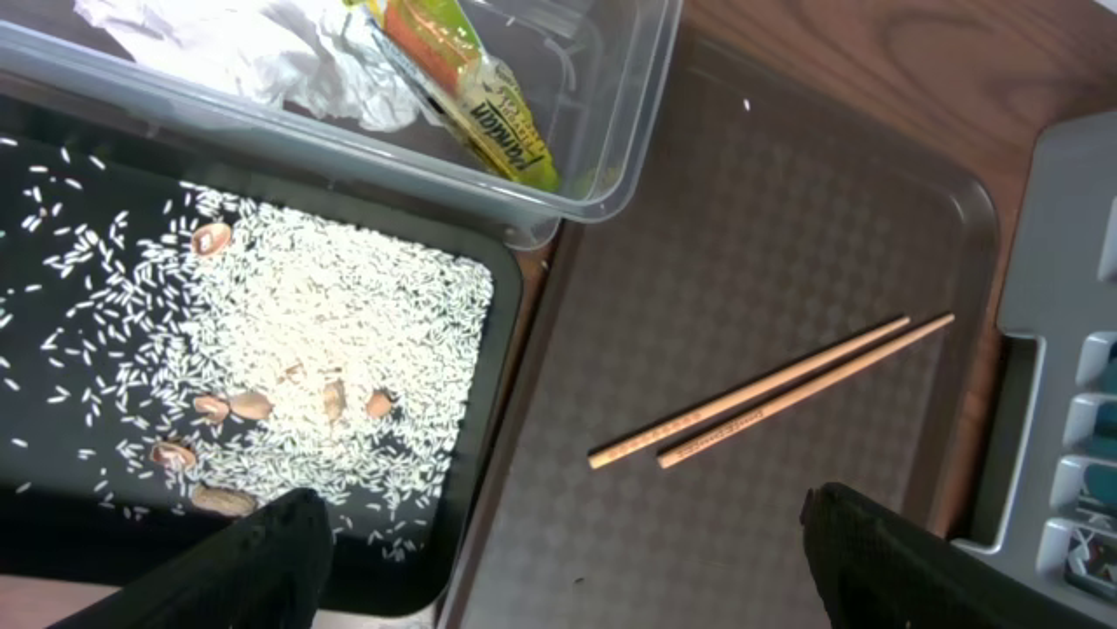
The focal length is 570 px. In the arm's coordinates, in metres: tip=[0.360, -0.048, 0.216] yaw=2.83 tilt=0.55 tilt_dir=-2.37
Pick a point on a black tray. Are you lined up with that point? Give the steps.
Black tray: pixel (67, 540)
Going straight down, the gripper lands at: (446, 387)
Gap right in the image ~ -0.170 m
Gap up in the image ~ -0.067 m
Image right, in the arm's axes = (cos(yaw), sin(yaw)) = (cos(2.83), sin(2.83)) = (-0.952, 0.307)
Image up, in the arm's axes = (-sin(yaw), cos(yaw)) = (-0.307, -0.952)
Move = gap right * image right + gap up * image up = -0.170 * (-0.952, 0.307) + (-0.067) * (-0.307, -0.952) = (0.182, 0.012) m
Target = tip + move = (0.360, -0.048) + (0.182, 0.012) = (0.542, -0.036) m
Length of the move = sqrt(0.182**2 + 0.012**2) = 0.182 m
Lined up (within 0.02 m)? 0.182 >= 0.02, so no
